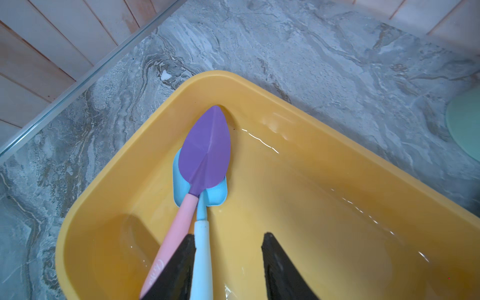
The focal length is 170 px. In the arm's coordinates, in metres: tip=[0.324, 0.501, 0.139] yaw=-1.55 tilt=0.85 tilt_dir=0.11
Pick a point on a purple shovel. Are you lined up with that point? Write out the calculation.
Purple shovel: at (204, 159)
Spot straight below the gripper: (244, 232)
Offset right in the picture: about -0.046 m
Offset up in the picture: about 0.076 m
Picture right, in the arm's axes = (cos(yaw), sin(yaw)) = (cos(-1.55), sin(-1.55)) = (0.021, -1.000)
Picture up, in the arm's axes = (-sin(yaw), cos(yaw)) = (1.000, 0.021)
Move = offset right * picture right + offset up * picture up = -0.046 * (0.021, -1.000) + 0.076 * (1.000, 0.021) = (0.075, 0.048) m
Goal = tip + move = (0.324, 0.501) + (0.075, 0.048) = (0.399, 0.549) m
Distance to move = sqrt(0.075^2 + 0.048^2) = 0.089 m
Lined up (within 0.02 m)? 0.089 >= 0.02, so no
